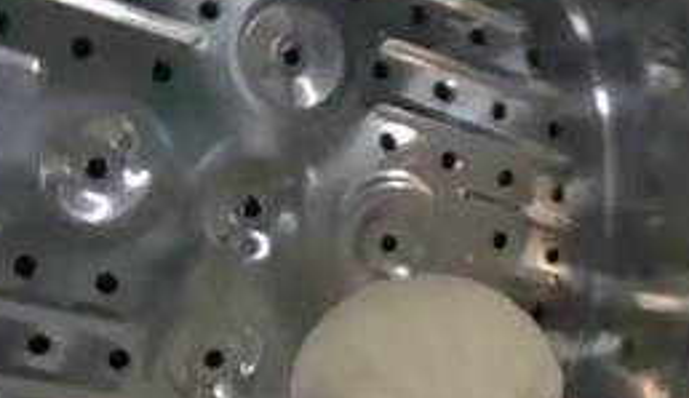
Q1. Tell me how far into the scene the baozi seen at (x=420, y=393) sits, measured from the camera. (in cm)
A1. 21.8cm.

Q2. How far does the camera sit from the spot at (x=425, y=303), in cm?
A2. Depth: 22.6cm.

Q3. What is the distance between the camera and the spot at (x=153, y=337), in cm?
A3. 28.7cm.

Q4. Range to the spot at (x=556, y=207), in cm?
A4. Its depth is about 32.8cm.

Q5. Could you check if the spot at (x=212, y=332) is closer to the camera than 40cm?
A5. Yes

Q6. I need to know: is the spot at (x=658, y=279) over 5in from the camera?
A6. Yes

